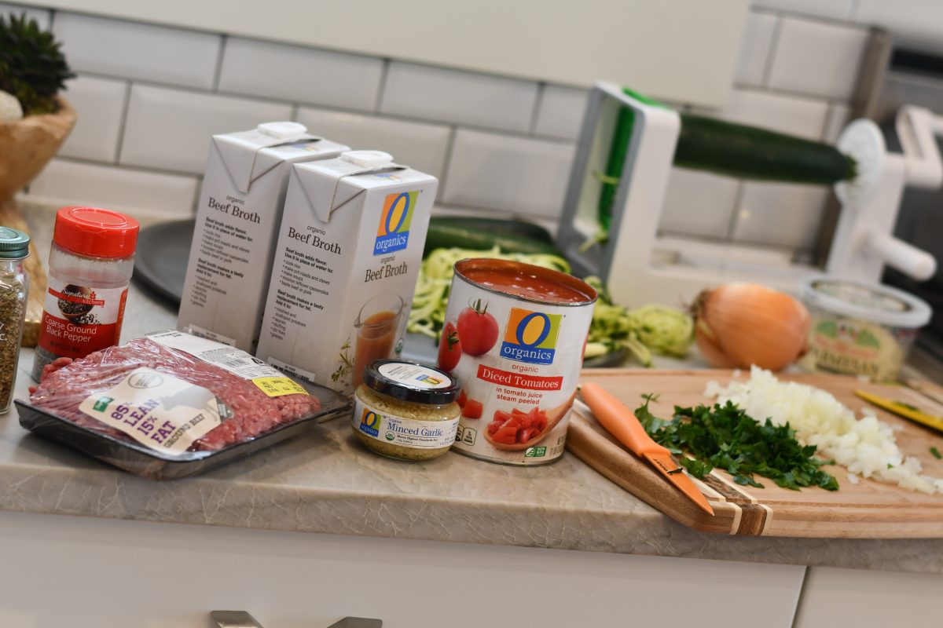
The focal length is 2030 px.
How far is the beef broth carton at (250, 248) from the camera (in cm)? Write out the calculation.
Edge pixels: (290, 122), (193, 334)
Physical size ≈ 16.4 cm
Apparent size = √((290 - 193)² + (334 - 122)²) = 233 px
Depth = focal length × physical size / apparent size = 2030 × 16.4 / 233 = 142.9 cm
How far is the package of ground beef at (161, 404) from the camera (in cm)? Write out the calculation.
Edge pixels: (15, 404), (349, 406)
Physical size ≈ 21.6 cm
Apparent size = √((349 - 15)² + (406 - 404)²) = 334 px
Depth = focal length × physical size / apparent size = 2030 × 21.6 / 334 = 131.3 cm
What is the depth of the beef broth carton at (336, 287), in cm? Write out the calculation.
Edge pixels: (372, 150), (320, 385)
Physical size ≈ 16.7 cm
Apparent size = √((372 - 320)² + (385 - 150)²) = 241 px
Depth = focal length × physical size / apparent size = 2030 × 16.7 / 241 = 140.7 cm
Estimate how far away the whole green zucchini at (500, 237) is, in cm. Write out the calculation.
Edge pixels: (426, 237), (551, 236)
Physical size ≈ 11.1 cm
Apparent size = √((551 - 426)² + (237 - 236)²) = 125 px
Depth = focal length × physical size / apparent size = 2030 × 11.1 / 125 = 180.3 cm
